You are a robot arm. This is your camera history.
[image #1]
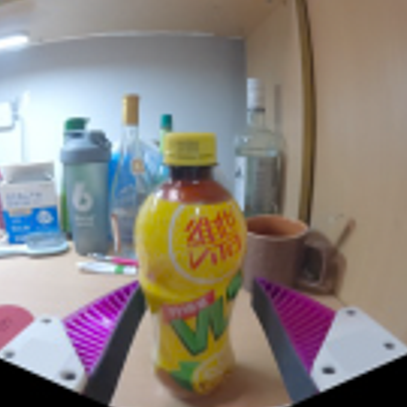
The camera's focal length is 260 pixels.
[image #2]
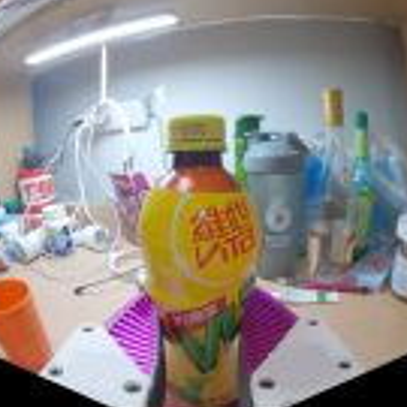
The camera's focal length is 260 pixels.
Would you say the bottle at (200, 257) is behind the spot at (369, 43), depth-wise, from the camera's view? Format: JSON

{"value": false}

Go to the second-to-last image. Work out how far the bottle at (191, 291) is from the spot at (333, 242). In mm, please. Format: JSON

{"value_mm": 292}

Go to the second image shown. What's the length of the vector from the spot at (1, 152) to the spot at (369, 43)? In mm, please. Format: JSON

{"value_mm": 1013}

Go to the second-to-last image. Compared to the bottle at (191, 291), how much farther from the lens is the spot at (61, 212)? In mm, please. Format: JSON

{"value_mm": 361}

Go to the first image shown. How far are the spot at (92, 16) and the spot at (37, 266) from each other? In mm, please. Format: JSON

{"value_mm": 480}

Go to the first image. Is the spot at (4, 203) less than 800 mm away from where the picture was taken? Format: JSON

{"value": true}

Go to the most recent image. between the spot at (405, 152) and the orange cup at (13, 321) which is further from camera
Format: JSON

{"value": "spot at (405, 152)"}

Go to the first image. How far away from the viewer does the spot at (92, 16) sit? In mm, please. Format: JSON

{"value_mm": 381}

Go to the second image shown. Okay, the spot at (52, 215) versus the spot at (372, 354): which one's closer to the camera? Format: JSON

{"value": "spot at (372, 354)"}

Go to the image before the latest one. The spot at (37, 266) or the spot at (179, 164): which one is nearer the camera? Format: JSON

{"value": "spot at (179, 164)"}

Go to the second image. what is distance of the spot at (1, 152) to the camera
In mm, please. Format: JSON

{"value_mm": 535}

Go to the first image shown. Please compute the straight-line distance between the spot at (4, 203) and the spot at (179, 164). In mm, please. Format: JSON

{"value_mm": 490}

